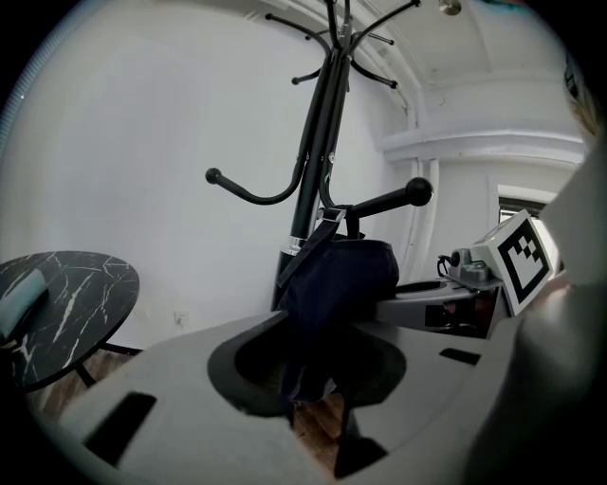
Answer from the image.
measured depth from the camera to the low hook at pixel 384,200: 9.9 centimeters.
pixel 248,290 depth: 81.0 centimeters.
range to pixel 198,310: 66.8 centimeters.
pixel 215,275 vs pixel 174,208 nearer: Pixel 174,208.
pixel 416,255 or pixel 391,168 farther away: Pixel 391,168.
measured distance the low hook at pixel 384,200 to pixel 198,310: 97.6 centimeters.
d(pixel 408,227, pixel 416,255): 26.8 centimeters.
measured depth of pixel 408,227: 117.4 centimeters.
